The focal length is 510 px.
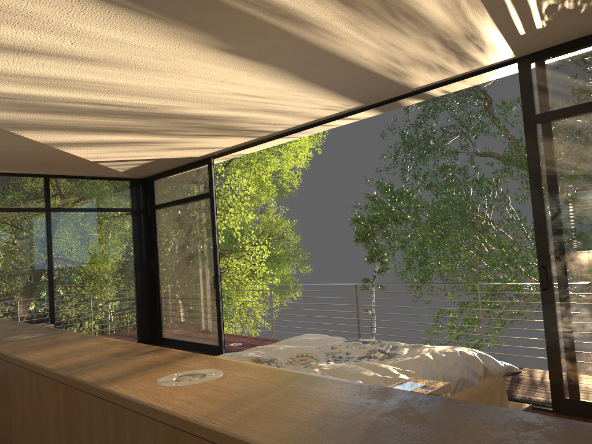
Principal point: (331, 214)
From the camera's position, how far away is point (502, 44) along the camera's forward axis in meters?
3.11

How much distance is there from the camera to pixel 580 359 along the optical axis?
336 cm

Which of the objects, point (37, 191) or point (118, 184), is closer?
point (37, 191)

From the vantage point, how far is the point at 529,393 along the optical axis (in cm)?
391

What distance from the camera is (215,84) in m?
2.81

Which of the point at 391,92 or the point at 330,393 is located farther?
the point at 391,92

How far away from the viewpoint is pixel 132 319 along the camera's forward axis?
7463 millimetres

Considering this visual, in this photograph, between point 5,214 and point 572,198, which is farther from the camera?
point 5,214

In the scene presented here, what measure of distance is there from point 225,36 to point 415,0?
2.54 ft

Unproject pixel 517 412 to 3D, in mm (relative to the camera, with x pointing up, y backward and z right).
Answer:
(-288, -742, 269)

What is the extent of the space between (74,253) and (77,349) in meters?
6.04

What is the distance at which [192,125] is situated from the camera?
398 cm

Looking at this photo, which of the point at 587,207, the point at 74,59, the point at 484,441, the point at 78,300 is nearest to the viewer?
the point at 484,441

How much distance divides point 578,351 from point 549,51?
6.64 feet

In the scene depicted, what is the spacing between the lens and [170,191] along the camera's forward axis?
723 centimetres

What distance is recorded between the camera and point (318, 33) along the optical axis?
2.23 metres

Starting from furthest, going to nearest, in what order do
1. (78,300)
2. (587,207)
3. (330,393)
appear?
(78,300), (587,207), (330,393)

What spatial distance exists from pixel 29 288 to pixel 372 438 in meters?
7.10

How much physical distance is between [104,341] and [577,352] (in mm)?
2946

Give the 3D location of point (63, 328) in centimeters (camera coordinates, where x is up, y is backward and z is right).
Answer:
(-151, -679, -357)

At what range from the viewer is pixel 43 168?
5.83 metres

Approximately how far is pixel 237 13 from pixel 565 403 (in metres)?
3.18

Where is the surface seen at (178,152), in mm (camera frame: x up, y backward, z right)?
(664, -5472, -1636)
